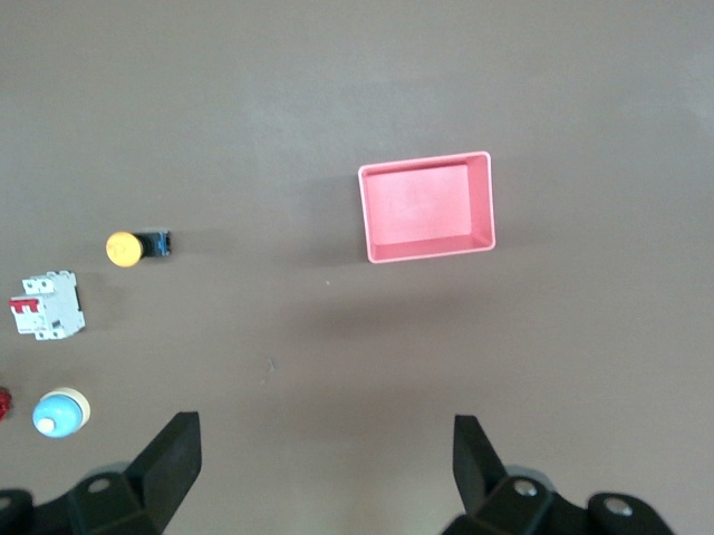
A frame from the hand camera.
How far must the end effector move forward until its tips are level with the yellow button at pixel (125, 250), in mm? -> Close to 319 mm.
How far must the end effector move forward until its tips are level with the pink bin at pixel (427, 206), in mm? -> Close to 390 mm.
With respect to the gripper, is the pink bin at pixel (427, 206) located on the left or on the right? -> That's right.
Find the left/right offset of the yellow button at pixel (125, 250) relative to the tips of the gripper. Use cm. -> 24.5 cm left, approximately.
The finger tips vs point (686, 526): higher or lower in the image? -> The finger tips are higher in the image.
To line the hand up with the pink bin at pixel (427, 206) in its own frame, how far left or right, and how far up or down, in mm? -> Go 99 mm right and 93 mm up.
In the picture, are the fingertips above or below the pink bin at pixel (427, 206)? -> In the picture, the fingertips are below the pink bin at pixel (427, 206).
